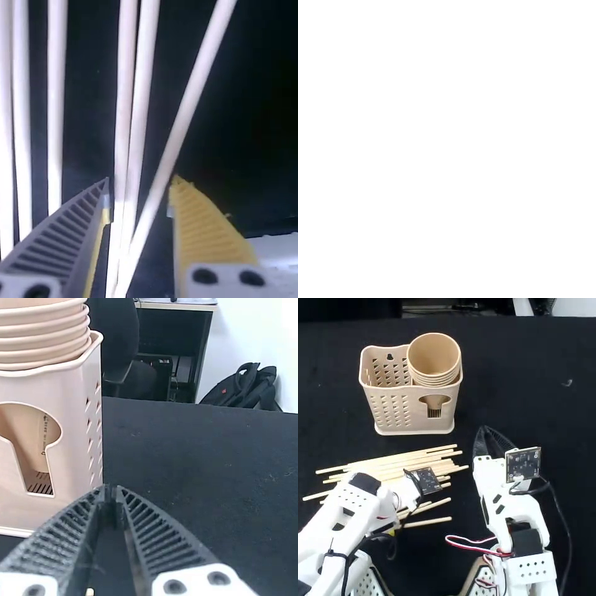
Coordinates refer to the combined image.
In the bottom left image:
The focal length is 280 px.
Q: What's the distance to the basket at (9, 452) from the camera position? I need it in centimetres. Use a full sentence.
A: From the lens, the basket at (9, 452) is about 19.0 centimetres away.
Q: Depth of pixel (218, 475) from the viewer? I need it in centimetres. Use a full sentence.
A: The camera sees pixel (218, 475) at a depth of 31.8 centimetres.
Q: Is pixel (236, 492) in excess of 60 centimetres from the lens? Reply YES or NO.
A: NO
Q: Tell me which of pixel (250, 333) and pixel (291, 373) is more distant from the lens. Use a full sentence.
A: Between pixel (250, 333) and pixel (291, 373), the more distant from the lens is pixel (250, 333).
